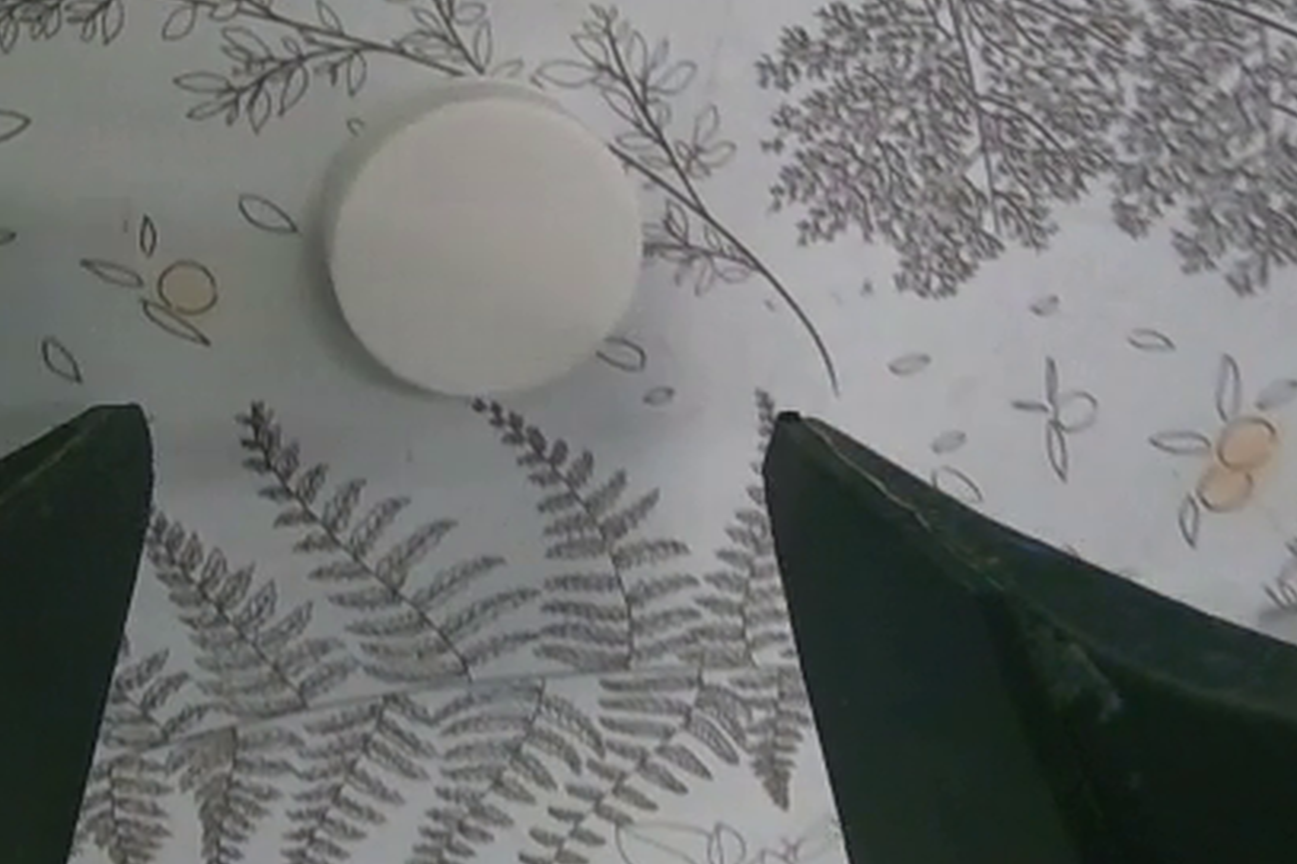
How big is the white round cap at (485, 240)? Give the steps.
Actual span: about 4.1 cm
Edge pixels: (361, 343), (602, 144)
Apparent span = sqrt((602 - 361)^2 + (343 - 144)^2) = 313 px
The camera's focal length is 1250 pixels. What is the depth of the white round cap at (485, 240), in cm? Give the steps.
Depth = focal length * actual span / apparent span = 1250 * 4.1 / 313 = 16.4 cm
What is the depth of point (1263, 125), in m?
0.174
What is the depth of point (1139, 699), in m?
0.069
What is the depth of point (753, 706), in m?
0.199
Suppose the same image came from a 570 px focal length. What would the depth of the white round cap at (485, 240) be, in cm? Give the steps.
Depth = focal length * actual span / apparent span = 570 * 4.1 / 313 = 7.5 cm
